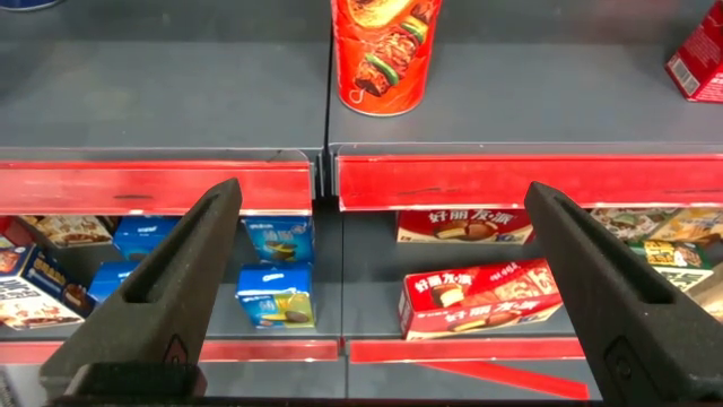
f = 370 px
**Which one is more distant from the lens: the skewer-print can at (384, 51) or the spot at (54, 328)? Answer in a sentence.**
Depth comparison of the skewer-print can at (384, 51) and the spot at (54, 328): the farther is the spot at (54, 328).

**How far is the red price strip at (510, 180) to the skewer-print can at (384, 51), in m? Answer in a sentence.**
The segment joining the red price strip at (510, 180) and the skewer-print can at (384, 51) has a length of 0.117m.

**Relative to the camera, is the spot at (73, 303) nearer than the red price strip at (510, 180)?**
No.

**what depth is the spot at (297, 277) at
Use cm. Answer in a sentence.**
The spot at (297, 277) has a depth from the camera of 45.6cm.

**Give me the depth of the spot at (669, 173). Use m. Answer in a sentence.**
Along the camera's viewing axis, the spot at (669, 173) is 0.247m out.

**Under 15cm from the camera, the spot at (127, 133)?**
No.

